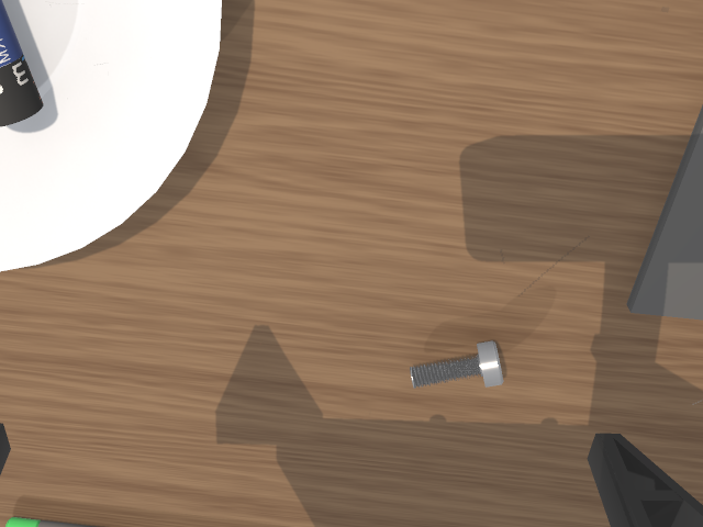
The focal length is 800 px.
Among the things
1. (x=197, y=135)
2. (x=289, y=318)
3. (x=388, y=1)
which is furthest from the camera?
(x=289, y=318)

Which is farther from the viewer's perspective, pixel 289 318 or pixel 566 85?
pixel 289 318

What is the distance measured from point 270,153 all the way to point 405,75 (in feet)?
0.153

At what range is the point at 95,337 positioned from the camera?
0.923 ft

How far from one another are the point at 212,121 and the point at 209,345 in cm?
8.6

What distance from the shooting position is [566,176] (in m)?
0.246

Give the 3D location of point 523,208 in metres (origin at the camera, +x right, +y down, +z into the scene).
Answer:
(0.054, -0.017, 0.252)

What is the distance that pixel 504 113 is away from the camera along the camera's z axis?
23.5 cm

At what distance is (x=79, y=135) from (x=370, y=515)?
0.642ft

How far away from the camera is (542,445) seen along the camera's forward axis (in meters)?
0.309

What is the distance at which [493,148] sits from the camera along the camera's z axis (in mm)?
241

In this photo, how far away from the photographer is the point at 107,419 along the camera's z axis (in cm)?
30.3

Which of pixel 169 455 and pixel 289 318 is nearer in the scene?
pixel 289 318

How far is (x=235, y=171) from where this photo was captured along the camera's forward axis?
24.5 centimetres

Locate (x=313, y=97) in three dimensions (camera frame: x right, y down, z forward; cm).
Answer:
(-1.1, -4.8, 23.2)

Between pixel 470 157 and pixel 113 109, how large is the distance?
10.5 centimetres

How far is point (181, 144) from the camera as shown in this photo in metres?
0.217
